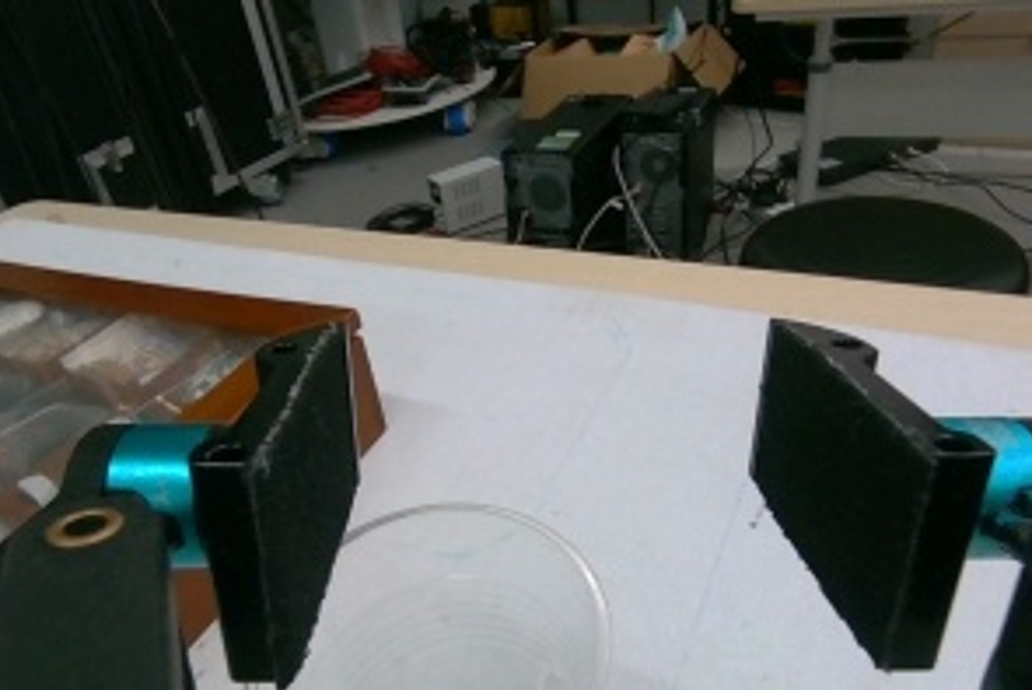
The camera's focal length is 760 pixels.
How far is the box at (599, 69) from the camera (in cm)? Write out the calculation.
Physical size ≈ 66.3 cm
Endpoints: (525, 80), (733, 52)
Apparent size = √((733 − 525)² + (80 − 52)²) = 210 px
Distance = focal length × physical size / apparent size = 760 × 66.3 / 210 = 239.9 cm
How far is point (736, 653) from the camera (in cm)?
23.5
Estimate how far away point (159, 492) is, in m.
0.082
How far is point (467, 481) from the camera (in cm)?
31.6
